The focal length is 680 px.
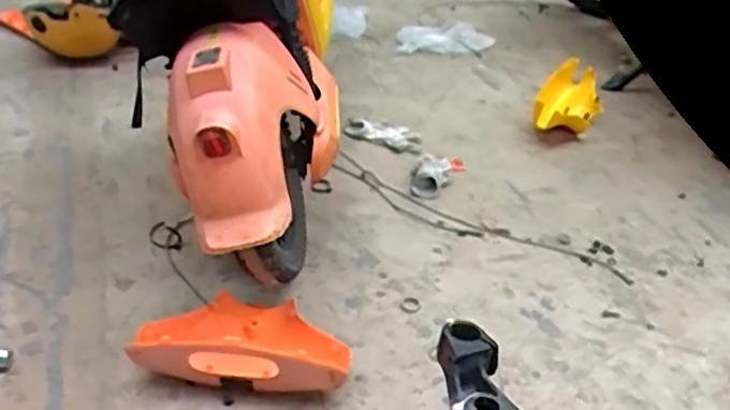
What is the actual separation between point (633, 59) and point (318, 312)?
1.445m

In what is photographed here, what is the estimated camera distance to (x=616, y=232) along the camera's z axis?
1290 mm

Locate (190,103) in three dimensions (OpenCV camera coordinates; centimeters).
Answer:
(-21.7, -12.6, 84.5)

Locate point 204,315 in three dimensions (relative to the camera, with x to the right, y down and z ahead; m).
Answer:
(-0.218, 0.149, 0.920)

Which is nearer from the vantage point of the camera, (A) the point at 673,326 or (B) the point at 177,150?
(B) the point at 177,150

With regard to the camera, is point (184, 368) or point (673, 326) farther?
point (673, 326)

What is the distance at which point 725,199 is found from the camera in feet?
4.752

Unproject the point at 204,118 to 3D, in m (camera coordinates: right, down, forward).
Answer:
(-0.198, -0.107, 0.837)

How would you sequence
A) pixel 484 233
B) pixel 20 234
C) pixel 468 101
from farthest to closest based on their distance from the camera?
pixel 468 101
pixel 484 233
pixel 20 234

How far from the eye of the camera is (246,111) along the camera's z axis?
851mm

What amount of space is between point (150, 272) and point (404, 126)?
0.708 meters

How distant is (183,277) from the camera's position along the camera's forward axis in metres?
1.060

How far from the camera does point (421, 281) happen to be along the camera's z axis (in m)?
1.141

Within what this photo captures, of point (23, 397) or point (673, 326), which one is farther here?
point (673, 326)

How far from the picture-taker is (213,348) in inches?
33.65

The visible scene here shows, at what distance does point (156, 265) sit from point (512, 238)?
634 millimetres

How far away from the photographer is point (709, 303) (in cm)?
114.5

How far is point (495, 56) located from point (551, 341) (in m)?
1.167

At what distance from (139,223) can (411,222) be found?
0.486 m

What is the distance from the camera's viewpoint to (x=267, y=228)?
0.847m

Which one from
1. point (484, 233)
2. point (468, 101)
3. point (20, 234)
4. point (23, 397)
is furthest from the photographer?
point (468, 101)

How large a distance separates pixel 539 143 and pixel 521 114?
0.167m

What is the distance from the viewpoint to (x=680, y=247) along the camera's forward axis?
1275 mm
